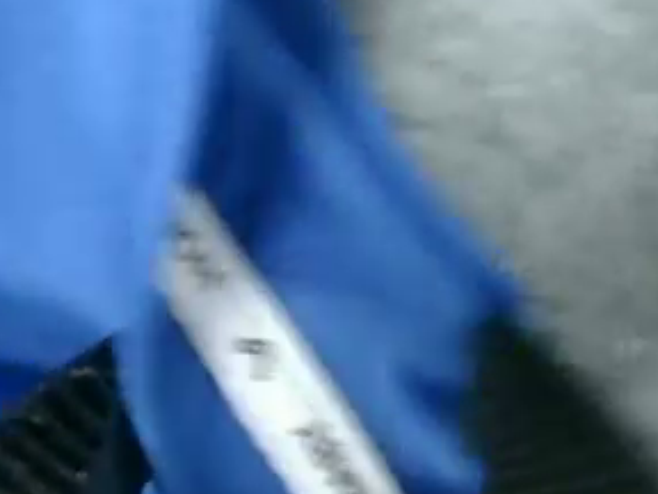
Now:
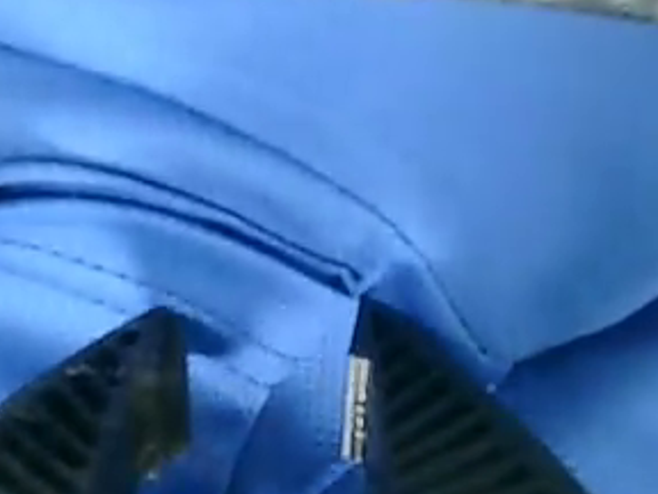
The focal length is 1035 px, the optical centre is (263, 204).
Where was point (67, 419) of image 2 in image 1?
on the gripper
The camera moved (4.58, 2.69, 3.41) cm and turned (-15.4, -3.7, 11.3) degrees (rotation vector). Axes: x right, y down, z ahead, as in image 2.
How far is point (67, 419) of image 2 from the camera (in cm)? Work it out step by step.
In image 1: it moves with the camera, so can't triangulate
Depth by eye ~ 10.8 cm
